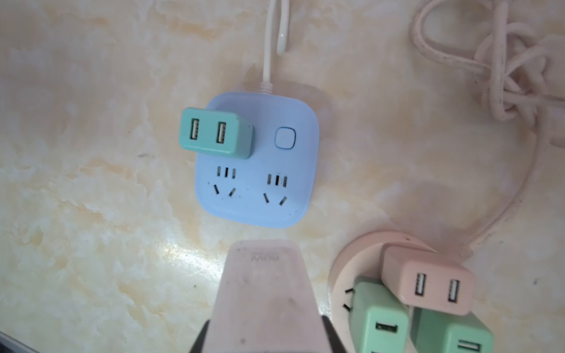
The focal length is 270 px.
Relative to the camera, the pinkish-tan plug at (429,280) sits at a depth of 6.3 inches.
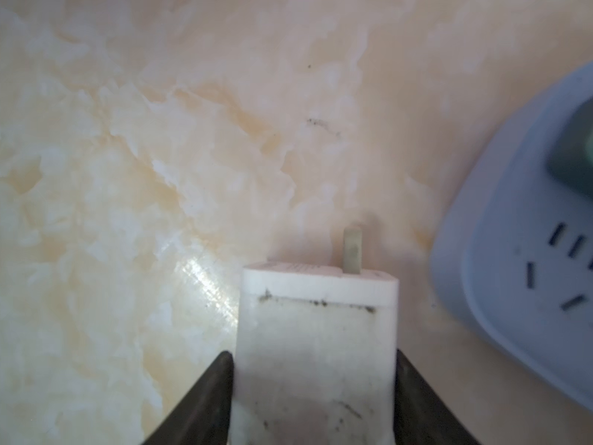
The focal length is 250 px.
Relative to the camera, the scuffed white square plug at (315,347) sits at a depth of 3.0 inches.
